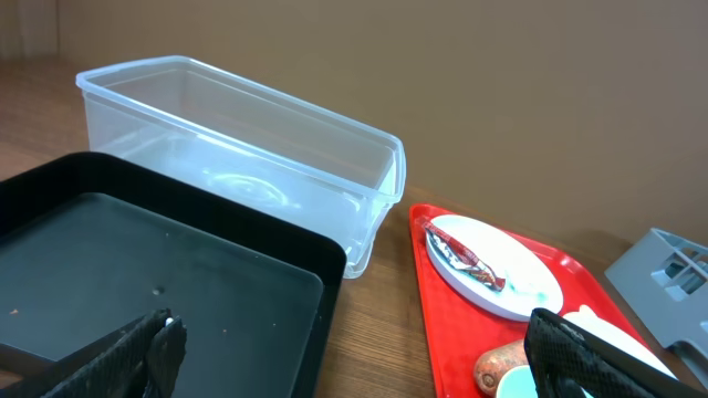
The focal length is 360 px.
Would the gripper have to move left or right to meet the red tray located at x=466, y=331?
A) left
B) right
B)
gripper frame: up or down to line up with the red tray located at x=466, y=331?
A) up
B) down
B)
